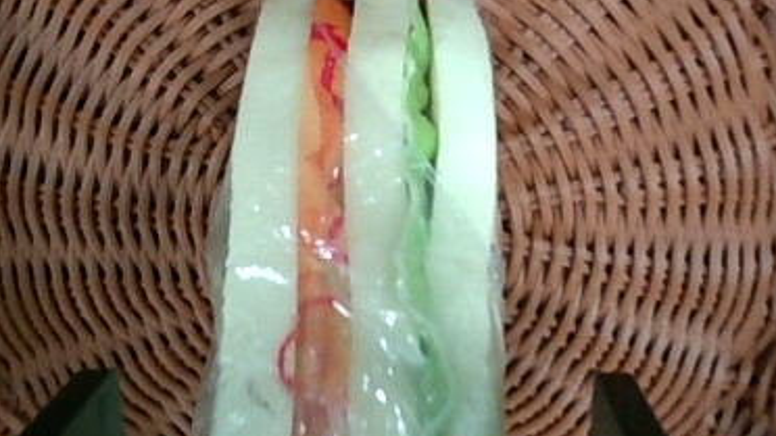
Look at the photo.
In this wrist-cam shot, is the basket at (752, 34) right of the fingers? yes
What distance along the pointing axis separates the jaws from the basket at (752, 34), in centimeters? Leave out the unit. 4.0
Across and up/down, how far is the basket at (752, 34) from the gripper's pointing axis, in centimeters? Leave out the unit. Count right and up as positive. 9.1, 6.9
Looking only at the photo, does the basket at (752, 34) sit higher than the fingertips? yes
